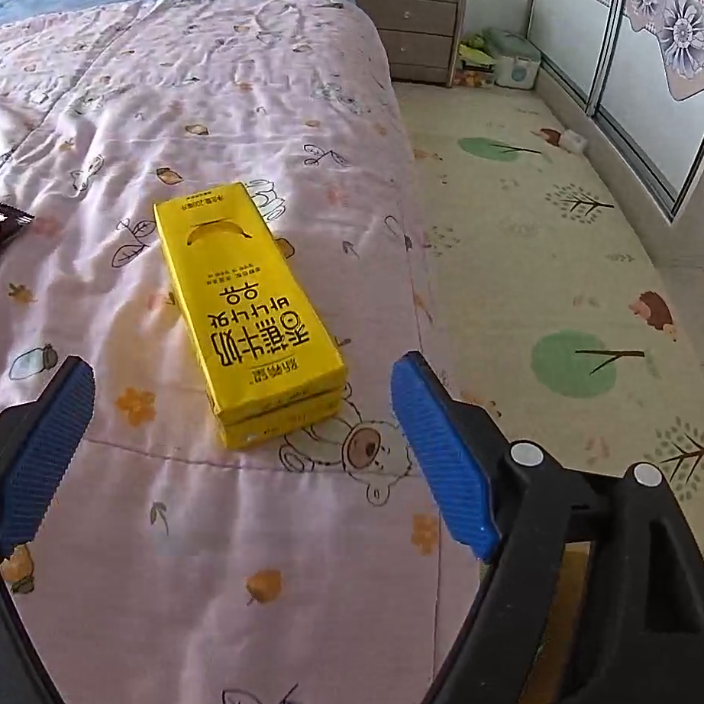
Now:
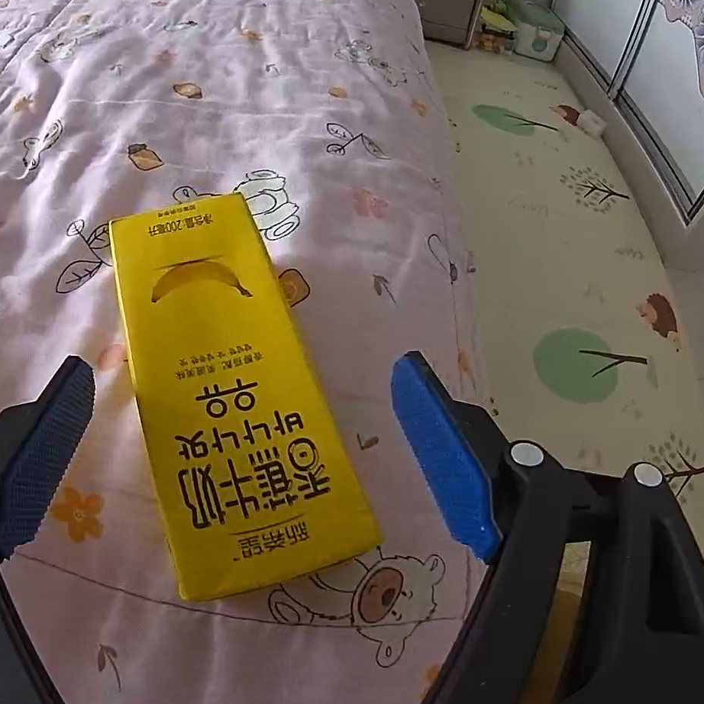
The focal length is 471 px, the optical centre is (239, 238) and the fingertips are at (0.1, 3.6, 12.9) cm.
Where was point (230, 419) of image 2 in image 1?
[242, 304]
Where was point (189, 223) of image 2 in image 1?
[208, 201]
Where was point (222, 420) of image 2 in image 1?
[237, 305]
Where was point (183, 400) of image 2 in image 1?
[211, 296]
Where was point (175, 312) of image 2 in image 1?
[203, 247]
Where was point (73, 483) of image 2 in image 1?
[131, 386]
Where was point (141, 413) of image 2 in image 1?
[187, 318]
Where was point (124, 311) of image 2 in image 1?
[169, 255]
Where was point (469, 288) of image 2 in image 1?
[426, 258]
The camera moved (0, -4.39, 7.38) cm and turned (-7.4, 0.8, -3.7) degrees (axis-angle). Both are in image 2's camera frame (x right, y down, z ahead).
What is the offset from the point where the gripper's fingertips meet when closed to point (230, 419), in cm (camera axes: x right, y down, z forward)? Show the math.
Match in image 1: (242, 304)
Lens distortion: small
With the camera's turn undone = (242, 304) rotated by (7.4, -0.8, 3.7) degrees = (233, 243)
Shift in y = 243 - 419 = -176 px
Pixels from centre = 243 - 238 = 5 px
Depth = (focal length * move down - pixels from centre * move ahead) / shift = (471 * (-4.39) - 5 * 7.38) / (-176) = (-2067.69 - 36.9) / (-176) = -2104.59 / (-176) = 12.0 cm
Right of the camera: about -0.2 cm
Down from the camera: about 4.9 cm
Offset = (right, down, depth) - fingertips = (-0.2, 4.9, 12.0) - (0.1, 3.6, 12.9) = (-0.3, 1.3, -0.9) cm
If I closed now, would that point be between the fingertips? yes
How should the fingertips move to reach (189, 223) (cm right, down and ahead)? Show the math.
Match in image 1: (208, 201)
Lens distortion: small
With the camera's turn undone = (208, 201) rotated by (7.4, -0.8, 3.7) degrees = (205, 137)
Shift in y = 137 - 223 = -86 px
Pixels from centre = 137 - 238 = -101 px
Depth = (focal length * move down - pixels from centre * move ahead) / shift = (471 * (-4.39) - (-101) * 7.38) / (-86) = (-2067.69 - (-745.38)) / (-86) = -1322.31 / (-86) = 15.4 cm
Right of the camera = (x - centre x) * depth / focal length = (189 - 239) * 15.4 / 471 = -1.6 cm
Down from the camera = (y - centre y) * depth / focal length = (223 - 238) * 15.4 / 471 = -0.5 cm
Offset = (right, down, depth) - fingertips = (-1.6, -0.5, 15.4) - (0.1, 3.6, 12.9) = (-1.7, -4.1, 2.5) cm
If I closed now, would that point be between the fingertips? no
